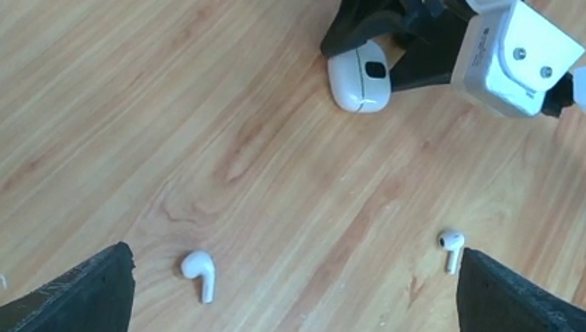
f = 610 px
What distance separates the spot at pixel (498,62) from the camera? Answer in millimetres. 273 mm, roughly.
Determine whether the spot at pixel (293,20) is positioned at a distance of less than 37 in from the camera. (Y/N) Y
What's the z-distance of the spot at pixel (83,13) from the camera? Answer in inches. 14.2 in from the camera.
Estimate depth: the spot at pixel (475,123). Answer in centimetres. It's about 49.7 cm away.
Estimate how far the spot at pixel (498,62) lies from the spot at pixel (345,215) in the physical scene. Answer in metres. It comes to 0.175 m.
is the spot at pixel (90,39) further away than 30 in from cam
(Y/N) N
